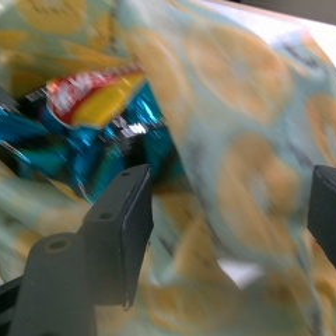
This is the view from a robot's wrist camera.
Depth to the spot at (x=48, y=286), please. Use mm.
56 millimeters

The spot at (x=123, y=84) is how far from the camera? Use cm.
15.9 centimeters

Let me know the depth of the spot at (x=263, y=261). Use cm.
9.9 centimeters

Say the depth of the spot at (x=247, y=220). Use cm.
9.5 centimeters

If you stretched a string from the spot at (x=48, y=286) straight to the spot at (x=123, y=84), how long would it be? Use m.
0.121 meters

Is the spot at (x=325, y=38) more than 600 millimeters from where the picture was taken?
No

